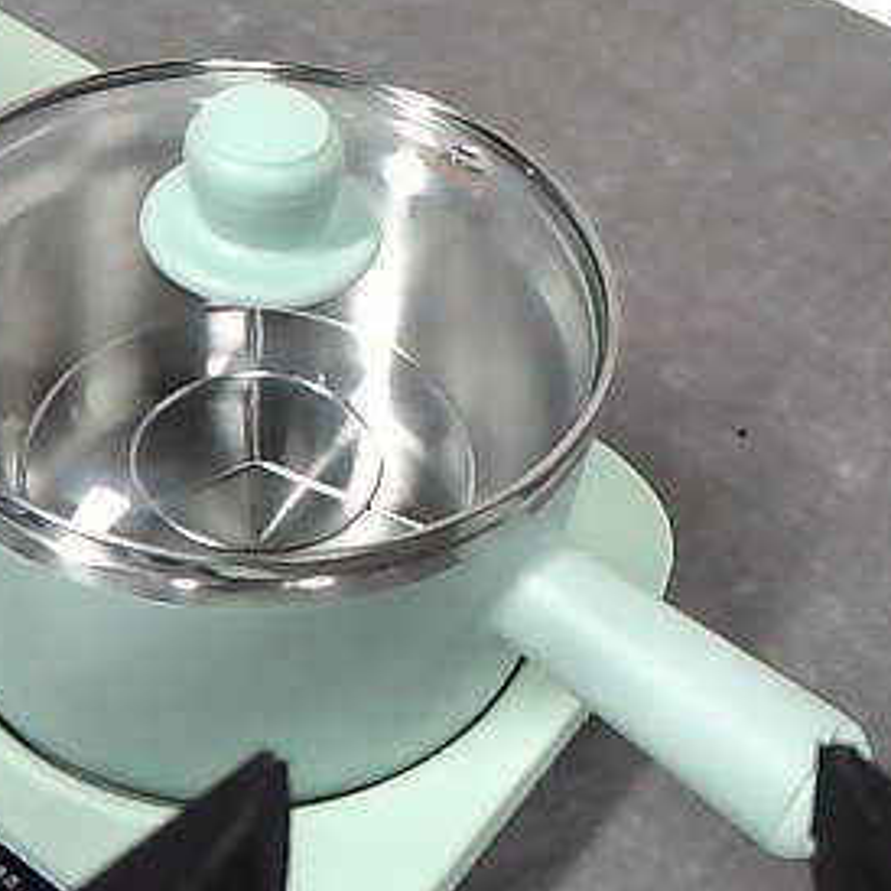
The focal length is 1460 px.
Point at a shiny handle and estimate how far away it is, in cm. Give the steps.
Location: (707, 710)
Edge pixels: (642, 747), (713, 634)
Span in the image = √((713 − 642)² + (747 − 634)²) = 133 px
Real span ≈ 2.8 cm
Depth = focal length × real span / span in the image = 1460 × 2.8 / 133 = 30.7 cm
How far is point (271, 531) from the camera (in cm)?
32.7
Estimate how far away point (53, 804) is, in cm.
32.6
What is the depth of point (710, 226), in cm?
58.9
